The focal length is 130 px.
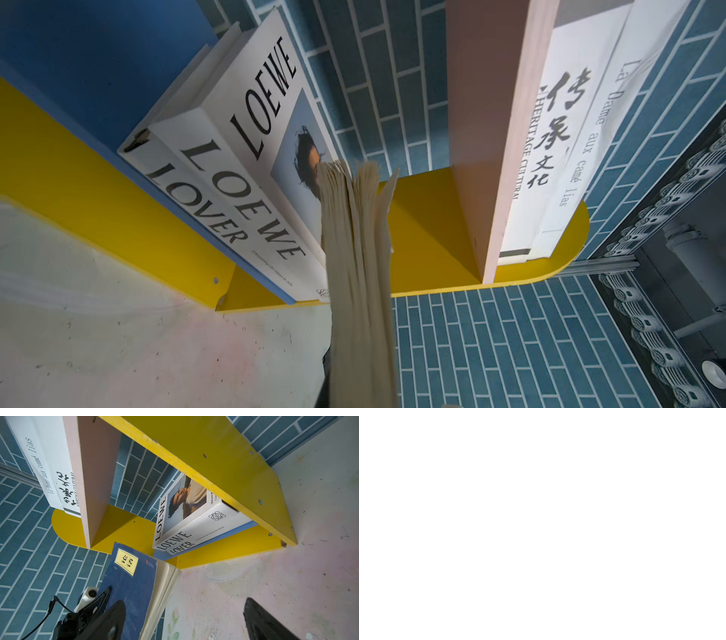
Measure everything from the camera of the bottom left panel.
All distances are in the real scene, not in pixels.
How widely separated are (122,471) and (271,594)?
0.604 metres

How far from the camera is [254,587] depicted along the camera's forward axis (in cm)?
32.6

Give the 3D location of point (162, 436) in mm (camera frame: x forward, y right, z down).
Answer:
(131, -21, -95)

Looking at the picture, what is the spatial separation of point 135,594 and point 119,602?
12.1cm

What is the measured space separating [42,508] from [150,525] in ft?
1.549

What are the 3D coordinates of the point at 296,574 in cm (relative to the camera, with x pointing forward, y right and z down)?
(26.5, 23.8, 8.0)

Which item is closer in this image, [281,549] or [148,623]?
[148,623]

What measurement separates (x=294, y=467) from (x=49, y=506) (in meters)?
0.937

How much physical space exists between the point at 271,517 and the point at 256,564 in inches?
5.97

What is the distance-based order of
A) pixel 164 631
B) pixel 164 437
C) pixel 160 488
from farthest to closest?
pixel 164 631, pixel 160 488, pixel 164 437

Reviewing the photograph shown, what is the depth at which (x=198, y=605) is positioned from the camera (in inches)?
18.41

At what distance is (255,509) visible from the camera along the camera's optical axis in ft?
0.678

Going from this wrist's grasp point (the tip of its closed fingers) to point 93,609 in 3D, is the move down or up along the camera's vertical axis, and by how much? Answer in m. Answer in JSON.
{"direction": "down", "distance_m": 0.086}

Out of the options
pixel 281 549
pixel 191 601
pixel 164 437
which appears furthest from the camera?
pixel 191 601

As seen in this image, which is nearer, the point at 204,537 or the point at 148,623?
the point at 148,623

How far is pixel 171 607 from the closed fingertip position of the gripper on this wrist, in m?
0.591

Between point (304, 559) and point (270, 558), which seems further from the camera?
point (270, 558)

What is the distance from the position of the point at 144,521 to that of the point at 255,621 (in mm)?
626

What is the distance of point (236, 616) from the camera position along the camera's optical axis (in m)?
0.342

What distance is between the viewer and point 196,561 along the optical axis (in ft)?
1.764

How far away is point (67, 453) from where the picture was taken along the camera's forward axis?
0.552ft

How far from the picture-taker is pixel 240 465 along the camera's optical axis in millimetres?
229

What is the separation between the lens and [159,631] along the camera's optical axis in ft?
2.125

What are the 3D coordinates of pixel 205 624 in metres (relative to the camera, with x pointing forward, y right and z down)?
(0.418, 0.075, 0.282)

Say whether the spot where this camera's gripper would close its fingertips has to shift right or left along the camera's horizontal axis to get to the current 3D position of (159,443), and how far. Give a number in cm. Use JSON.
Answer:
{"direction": "left", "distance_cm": 2.2}

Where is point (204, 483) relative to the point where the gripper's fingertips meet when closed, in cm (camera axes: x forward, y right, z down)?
(6.7, 3.0, -11.0)

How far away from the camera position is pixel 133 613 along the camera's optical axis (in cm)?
18.4
